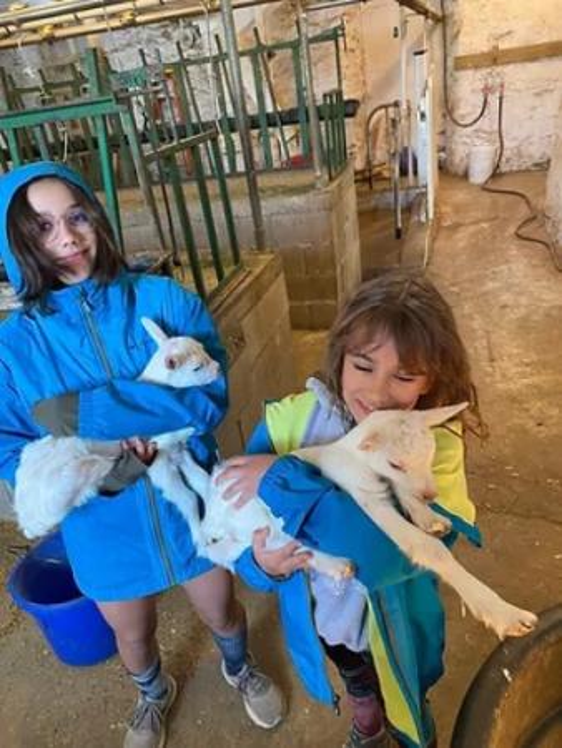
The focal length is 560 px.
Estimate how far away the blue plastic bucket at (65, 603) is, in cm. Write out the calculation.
Edge pixels: (27, 550), (90, 666)
Physical span ~ 35.2 cm
Span in the image = sqrt((90 - 27)**2 + (666 - 550)**2) = 132 px
Depth = focal length * physical span / span in the image = 560 * 35.2 / 132 = 149.3 cm
